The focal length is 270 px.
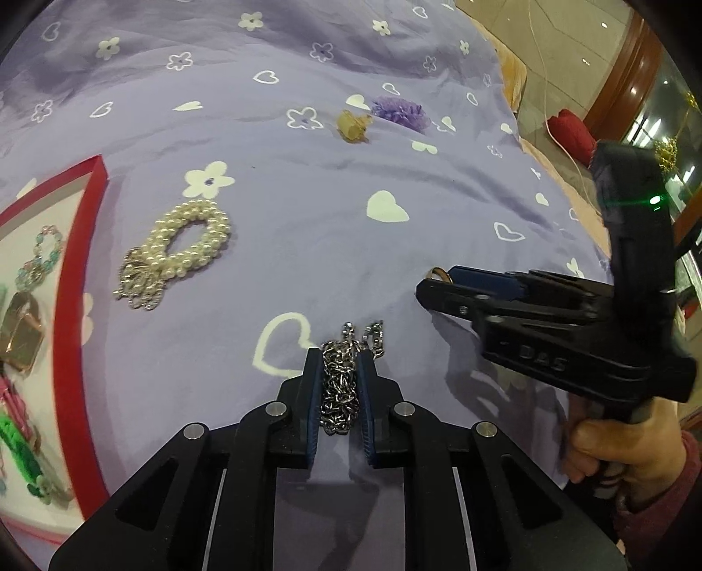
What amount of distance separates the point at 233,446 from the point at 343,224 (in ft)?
0.538

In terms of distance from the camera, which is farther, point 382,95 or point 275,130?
point 382,95

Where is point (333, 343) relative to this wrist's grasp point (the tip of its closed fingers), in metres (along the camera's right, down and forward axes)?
(-0.002, -0.007, 0.008)

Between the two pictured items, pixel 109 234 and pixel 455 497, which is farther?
pixel 109 234

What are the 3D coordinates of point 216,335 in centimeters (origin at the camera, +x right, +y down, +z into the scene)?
(-6.4, 2.4, 12.9)

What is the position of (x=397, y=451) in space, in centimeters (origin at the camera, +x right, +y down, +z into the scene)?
(1.7, 4.6, 6.5)

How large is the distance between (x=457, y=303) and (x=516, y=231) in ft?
0.604

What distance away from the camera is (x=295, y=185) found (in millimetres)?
203

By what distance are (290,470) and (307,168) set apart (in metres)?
0.220

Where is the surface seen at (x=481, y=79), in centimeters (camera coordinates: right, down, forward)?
(37.7, -55.5, 47.9)

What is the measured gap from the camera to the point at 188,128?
212mm

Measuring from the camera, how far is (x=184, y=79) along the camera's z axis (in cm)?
24.7

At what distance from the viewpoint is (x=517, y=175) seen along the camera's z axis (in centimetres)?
46.0

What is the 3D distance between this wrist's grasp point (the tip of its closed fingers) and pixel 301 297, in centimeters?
4.3

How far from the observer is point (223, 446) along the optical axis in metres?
0.064

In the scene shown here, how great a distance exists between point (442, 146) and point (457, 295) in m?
0.247

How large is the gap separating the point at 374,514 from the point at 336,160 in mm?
265

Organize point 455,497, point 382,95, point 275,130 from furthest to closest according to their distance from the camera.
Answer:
point 382,95, point 275,130, point 455,497

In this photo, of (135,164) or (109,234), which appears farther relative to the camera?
(135,164)

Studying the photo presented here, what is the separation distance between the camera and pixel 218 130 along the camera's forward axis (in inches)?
8.63

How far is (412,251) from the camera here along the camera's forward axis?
0.194 m

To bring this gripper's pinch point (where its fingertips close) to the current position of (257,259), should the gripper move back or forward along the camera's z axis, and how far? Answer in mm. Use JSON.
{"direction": "forward", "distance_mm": 30}

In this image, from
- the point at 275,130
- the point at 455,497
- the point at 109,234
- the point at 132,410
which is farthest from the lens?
the point at 275,130

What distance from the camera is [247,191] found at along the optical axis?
18.8 centimetres

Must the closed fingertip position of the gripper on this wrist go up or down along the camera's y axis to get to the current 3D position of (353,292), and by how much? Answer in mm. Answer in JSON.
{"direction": "up", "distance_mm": 33}

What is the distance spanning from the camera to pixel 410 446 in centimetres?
6.5

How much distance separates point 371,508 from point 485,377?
98mm
